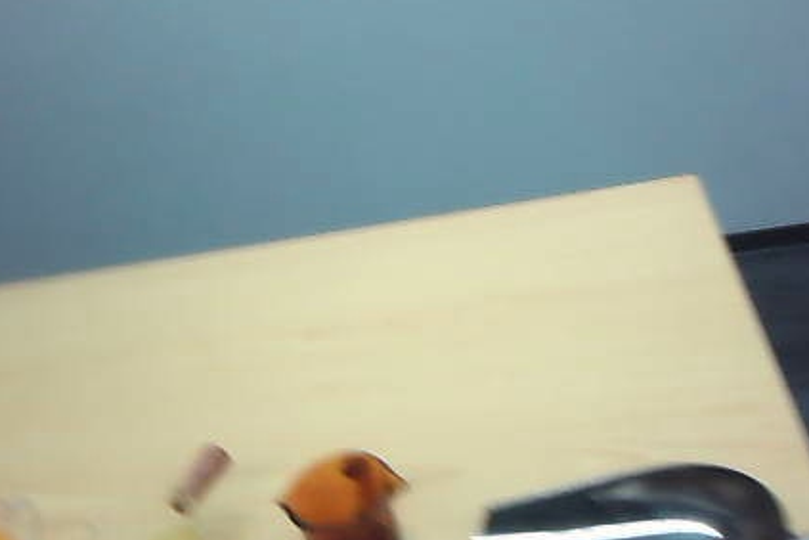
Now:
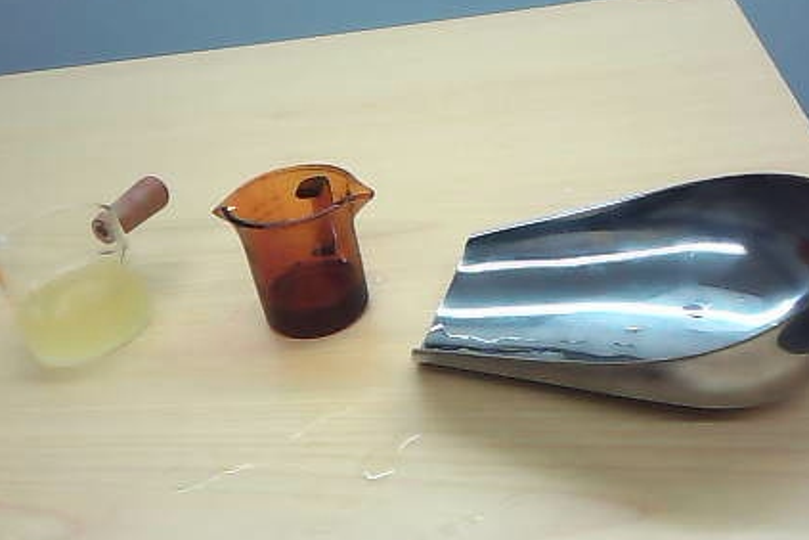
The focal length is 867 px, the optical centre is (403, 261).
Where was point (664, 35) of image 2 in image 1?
[642, 244]
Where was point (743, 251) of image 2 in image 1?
[717, 534]
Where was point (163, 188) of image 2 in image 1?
[224, 455]
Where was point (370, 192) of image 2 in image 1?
[402, 481]
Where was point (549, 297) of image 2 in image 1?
out of view
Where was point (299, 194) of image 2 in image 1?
[345, 477]
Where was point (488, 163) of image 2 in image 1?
[498, 398]
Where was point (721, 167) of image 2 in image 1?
[697, 408]
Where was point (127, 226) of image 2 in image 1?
[197, 496]
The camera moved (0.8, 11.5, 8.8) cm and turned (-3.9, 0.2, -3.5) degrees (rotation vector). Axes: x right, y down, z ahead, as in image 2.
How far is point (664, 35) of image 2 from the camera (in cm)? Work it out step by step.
Match in image 1: (642, 244)
Lens distortion: small
Corrected for the turn = (642, 244) rotated by (3.9, -0.2, 3.5) degrees = (642, 199)
Disparity in y = 199 − 35 = 164 px
Pixels from centre = 199 − 261 = -62 px
Depth = (focal length × move down − pixels from centre × move ahead) / disparity = (867 × 11.5 − (-62) × 8.8) / 164 = (9970.5 − (-545.6)) / 164 = 10516.1 / 164 = 64.1 cm
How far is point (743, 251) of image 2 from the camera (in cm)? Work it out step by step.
Match in image 1: (717, 534)
Lens distortion: small
Corrected for the turn = (717, 534) rotated by (3.9, -0.2, 3.5) degrees = (692, 488)
Disparity in y = 488 − 251 = 237 px
Pixels from centre = 488 − 261 = 227 px
Depth = (focal length × move down − pixels from centre × move ahead) / disparity = (867 × 11.5 − 227 × 8.8) / 237 = (9970.5 − 1997.6) / 237 = 7972.9 / 237 = 33.6 cm
